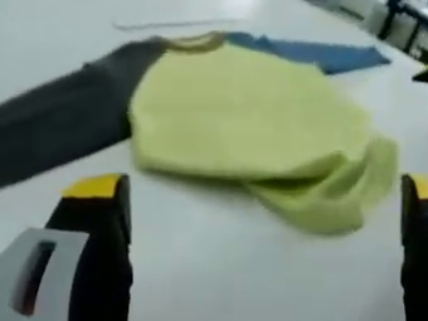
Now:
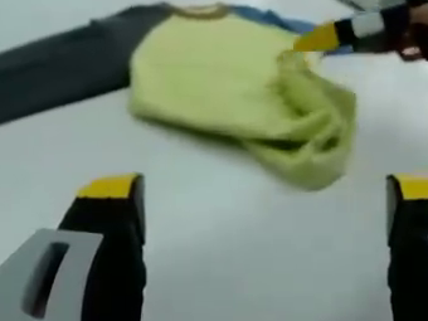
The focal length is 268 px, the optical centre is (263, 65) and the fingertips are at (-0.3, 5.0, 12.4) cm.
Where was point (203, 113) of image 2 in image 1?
[207, 158]
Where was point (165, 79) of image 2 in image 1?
[166, 124]
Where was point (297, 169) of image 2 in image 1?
[308, 213]
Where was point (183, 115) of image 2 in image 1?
[187, 162]
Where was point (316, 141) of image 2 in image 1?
[327, 184]
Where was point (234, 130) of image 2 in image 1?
[239, 172]
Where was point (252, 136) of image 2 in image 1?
[258, 177]
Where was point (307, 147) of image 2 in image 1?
[317, 189]
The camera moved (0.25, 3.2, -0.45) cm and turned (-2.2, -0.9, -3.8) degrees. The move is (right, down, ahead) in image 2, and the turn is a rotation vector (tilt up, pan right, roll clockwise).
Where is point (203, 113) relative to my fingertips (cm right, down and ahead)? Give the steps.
Same point in image 1: (207, 158)
Lens distortion: too large to triangulate
Estimated depth ≈ 24.3 cm
Right of the camera ≈ -5.6 cm
Down from the camera ≈ 4.5 cm
Offset = (right, down, depth) − fingertips = (-5.6, 4.5, 24.3) − (-0.3, 5.0, 12.4) = (-5.3, -0.5, 11.9) cm
Between the fingers? no
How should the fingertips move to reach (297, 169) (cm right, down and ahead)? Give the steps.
Same point in image 1: (308, 213)
Lens distortion: too large to triangulate
Estimated depth ≈ 20.8 cm
Right of the camera ≈ 2.8 cm
Down from the camera ≈ 8.5 cm
Offset = (right, down, depth) − fingertips = (2.8, 8.5, 20.8) − (-0.3, 5.0, 12.4) = (3.1, 3.5, 8.4) cm
Between the fingers? no
